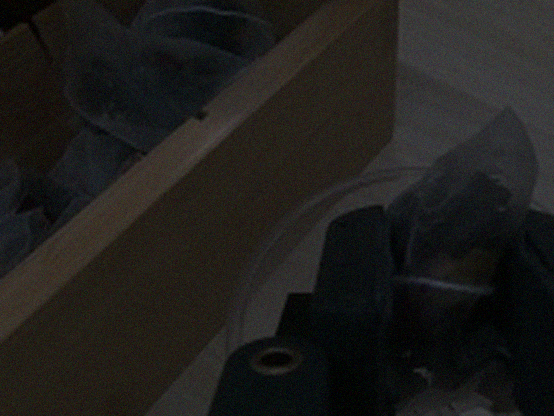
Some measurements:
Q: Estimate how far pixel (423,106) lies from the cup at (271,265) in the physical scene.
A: 10.1 cm
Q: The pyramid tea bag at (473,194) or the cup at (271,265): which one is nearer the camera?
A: The pyramid tea bag
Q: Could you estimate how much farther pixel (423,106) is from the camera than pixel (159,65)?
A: 6.9 cm
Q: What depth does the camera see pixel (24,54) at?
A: 20.8 cm
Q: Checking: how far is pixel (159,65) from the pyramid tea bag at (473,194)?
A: 13.7 cm
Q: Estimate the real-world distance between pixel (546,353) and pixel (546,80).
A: 22.9 cm
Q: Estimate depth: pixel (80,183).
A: 20.9 cm
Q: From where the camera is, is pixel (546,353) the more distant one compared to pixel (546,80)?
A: No
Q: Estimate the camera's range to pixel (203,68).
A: 20.2 cm
